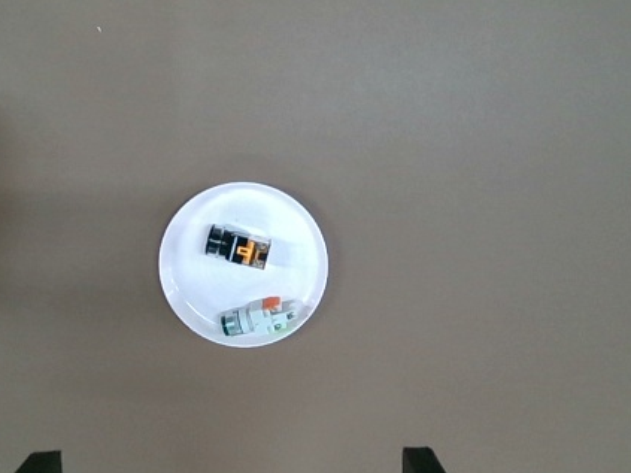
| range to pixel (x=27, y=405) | 26 in. |
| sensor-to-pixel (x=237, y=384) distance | 26 in. |
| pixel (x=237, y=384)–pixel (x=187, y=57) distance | 15 in. |
